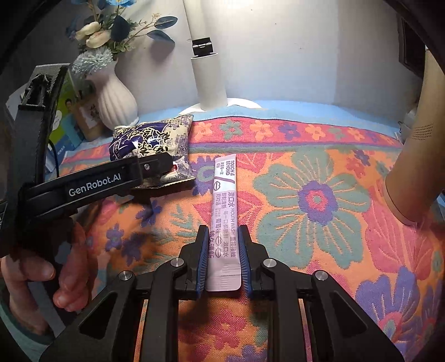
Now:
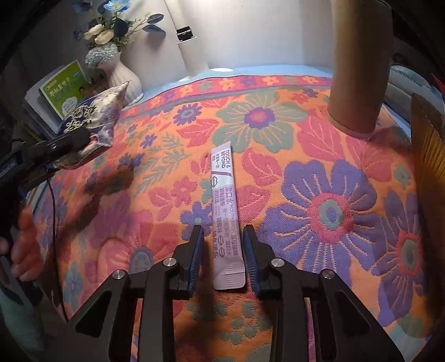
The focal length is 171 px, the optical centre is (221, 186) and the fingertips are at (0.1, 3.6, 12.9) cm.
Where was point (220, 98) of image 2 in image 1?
[254, 153]
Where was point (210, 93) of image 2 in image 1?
[238, 142]
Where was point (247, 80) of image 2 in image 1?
[288, 127]
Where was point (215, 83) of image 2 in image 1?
[244, 126]
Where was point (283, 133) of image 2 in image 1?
[352, 234]
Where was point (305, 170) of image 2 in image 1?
[375, 291]
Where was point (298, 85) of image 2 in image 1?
[347, 142]
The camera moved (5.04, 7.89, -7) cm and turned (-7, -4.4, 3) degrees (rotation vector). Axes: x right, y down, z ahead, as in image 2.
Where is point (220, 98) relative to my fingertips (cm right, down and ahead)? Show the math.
In image 1: (254, 153)
Lens distortion: small
Corrected for the turn = (254, 153) rotated by (7, 4.4, -3) degrees = (267, 128)
Parallax in x = 267 - 220 = 47 px
Pixels from centre = 267 - 221 = 46 px
Depth = (focal length · move right - pixels from centre · move ahead) / parallax = (171 · 5.04 - 46 · (-7)) / 47 = (861.84 - (-322)) / 47 = 1183.84 / 47 = 25.2 cm
Right of the camera ≈ -0.1 cm
Down from the camera ≈ -14.3 cm
From the fingertips = (right, down, depth) - fingertips = (-0.1, -14.3, 25.2) - (0.1, 3.6, 12.9) = (-0.2, -17.9, 12.3) cm
Between the fingers? no
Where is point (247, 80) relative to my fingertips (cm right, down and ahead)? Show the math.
In image 1: (288, 127)
Lens distortion: large, but it mostly cancels out here
Corrected for the turn = (288, 127) rotated by (7, 4.4, -3) degrees = (304, 96)
Parallax in x = 304 - 247 = 57 px
Pixels from centre = 304 - 221 = 83 px
Depth = (focal length · move right - pixels from centre · move ahead) / parallax = (171 · 5.04 - 83 · (-7)) / 57 = (861.84 - (-581)) / 57 = 1442.84 / 57 = 25.3 cm
Right of the camera ≈ 4.7 cm
Down from the camera ≈ -18.3 cm
From the fingertips = (right, down, depth) - fingertips = (4.7, -18.3, 25.3) - (0.1, 3.6, 12.9) = (4.6, -21.9, 12.4) cm
Between the fingers? no
